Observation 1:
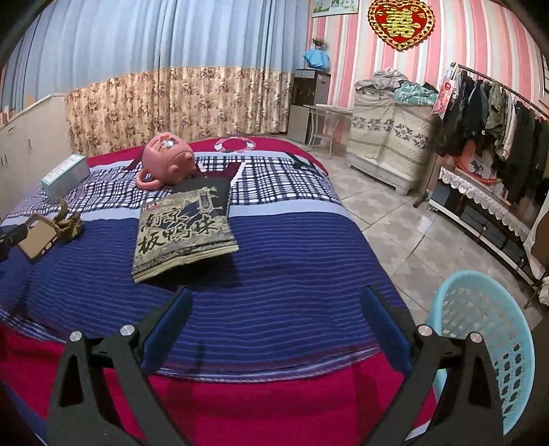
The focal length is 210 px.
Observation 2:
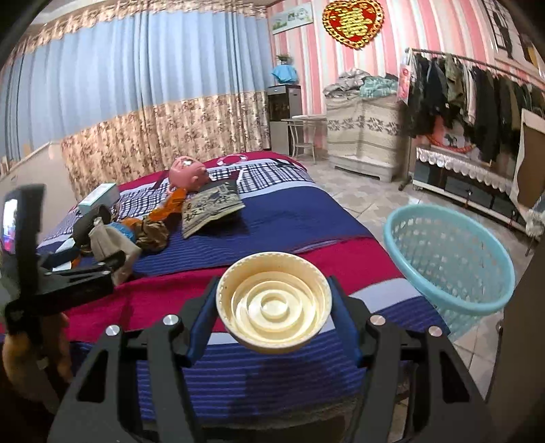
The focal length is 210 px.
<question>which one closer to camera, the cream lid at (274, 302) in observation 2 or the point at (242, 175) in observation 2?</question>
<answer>the cream lid at (274, 302) in observation 2</answer>
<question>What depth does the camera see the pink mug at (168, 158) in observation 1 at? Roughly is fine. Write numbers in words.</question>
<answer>twenty-seven centimetres</answer>
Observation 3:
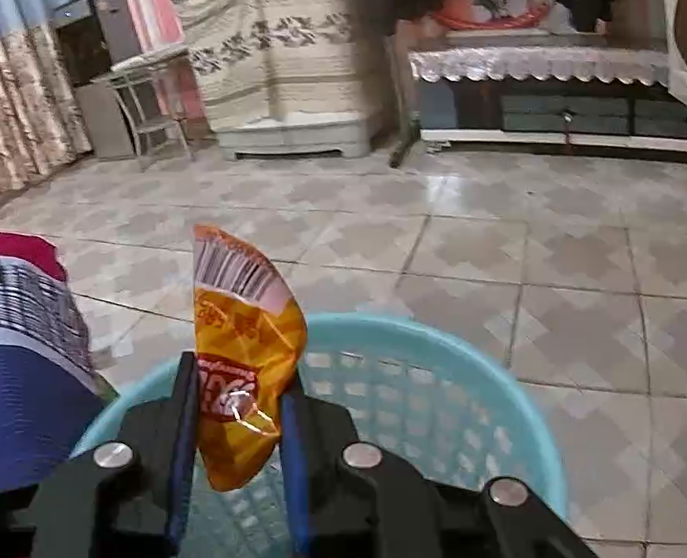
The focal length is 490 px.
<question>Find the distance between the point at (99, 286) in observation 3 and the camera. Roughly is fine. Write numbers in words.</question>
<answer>one hundred thirty-eight centimetres</answer>
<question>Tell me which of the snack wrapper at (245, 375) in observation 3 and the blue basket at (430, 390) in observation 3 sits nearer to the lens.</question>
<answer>the snack wrapper</answer>
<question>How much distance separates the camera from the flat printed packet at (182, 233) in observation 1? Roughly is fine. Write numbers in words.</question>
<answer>seventeen centimetres</answer>
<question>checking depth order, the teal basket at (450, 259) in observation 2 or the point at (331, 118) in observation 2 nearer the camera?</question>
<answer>the teal basket at (450, 259) in observation 2</answer>
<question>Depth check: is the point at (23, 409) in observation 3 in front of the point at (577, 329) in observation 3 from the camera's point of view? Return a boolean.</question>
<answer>true</answer>
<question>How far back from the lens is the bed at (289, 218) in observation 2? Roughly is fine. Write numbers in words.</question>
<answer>thirty-one centimetres</answer>
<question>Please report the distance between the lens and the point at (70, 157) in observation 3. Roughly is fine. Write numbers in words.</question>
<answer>two hundred sixty-four centimetres</answer>
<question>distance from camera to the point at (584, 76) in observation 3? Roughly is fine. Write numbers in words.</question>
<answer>one hundred forty-six centimetres</answer>
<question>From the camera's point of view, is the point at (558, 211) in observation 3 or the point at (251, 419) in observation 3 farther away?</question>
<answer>the point at (558, 211) in observation 3</answer>
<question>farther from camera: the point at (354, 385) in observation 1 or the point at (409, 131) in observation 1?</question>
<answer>the point at (409, 131) in observation 1</answer>
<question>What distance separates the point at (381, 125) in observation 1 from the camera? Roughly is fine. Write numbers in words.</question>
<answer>one hundred fifty-four centimetres</answer>
